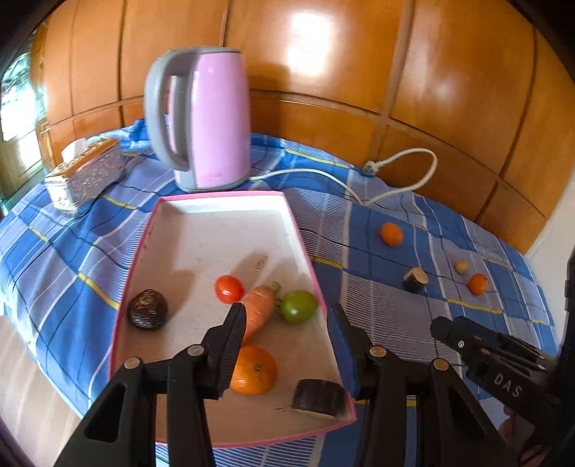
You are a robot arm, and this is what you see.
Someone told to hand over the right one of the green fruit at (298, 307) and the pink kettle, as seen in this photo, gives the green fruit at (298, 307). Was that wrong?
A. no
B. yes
A. no
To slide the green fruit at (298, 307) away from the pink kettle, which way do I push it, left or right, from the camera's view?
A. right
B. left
A. right
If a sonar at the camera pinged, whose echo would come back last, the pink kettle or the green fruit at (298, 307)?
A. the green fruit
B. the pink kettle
B. the pink kettle
